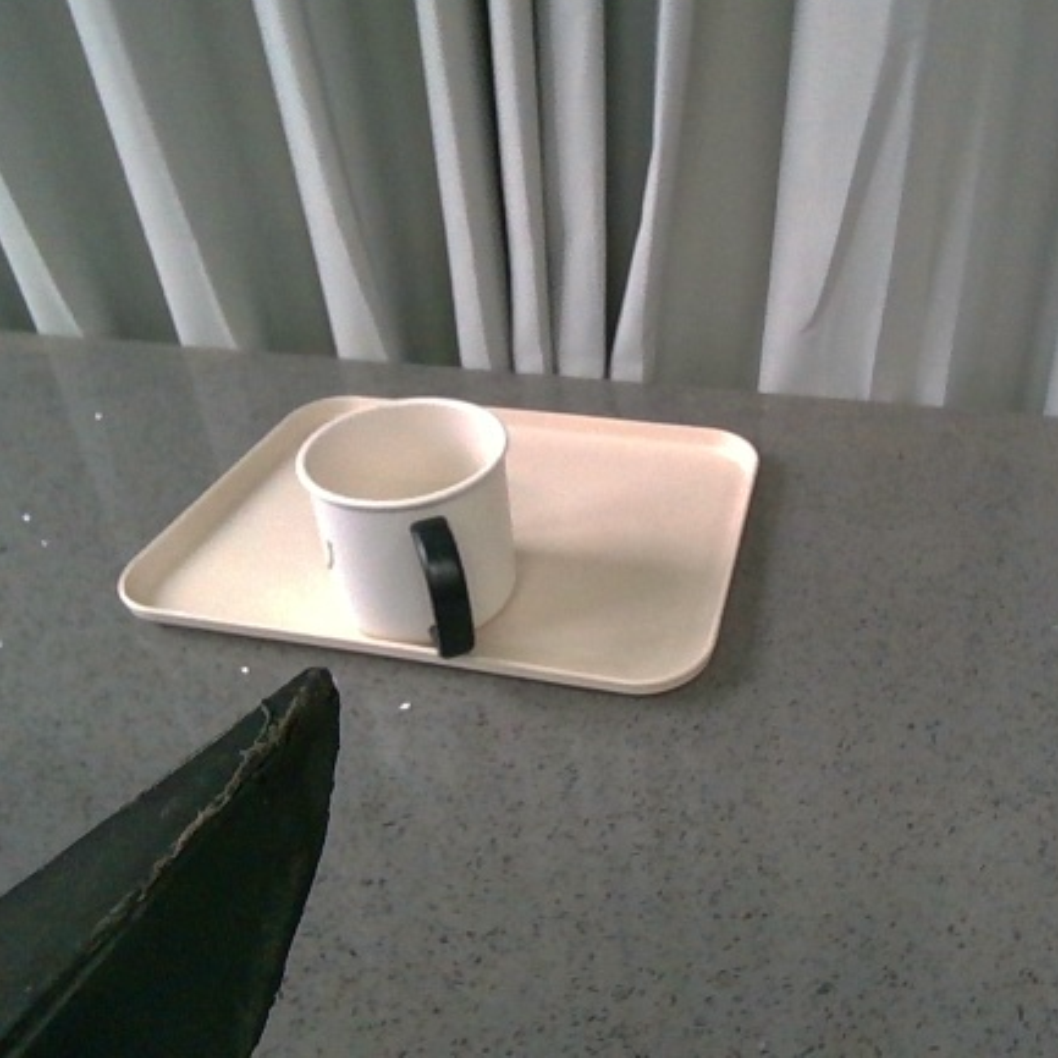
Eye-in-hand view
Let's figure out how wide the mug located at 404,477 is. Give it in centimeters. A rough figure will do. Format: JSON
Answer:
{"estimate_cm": 8}
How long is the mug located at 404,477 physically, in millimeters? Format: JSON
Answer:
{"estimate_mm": 118}
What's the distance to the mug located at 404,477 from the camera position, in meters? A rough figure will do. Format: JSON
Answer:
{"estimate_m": 0.49}
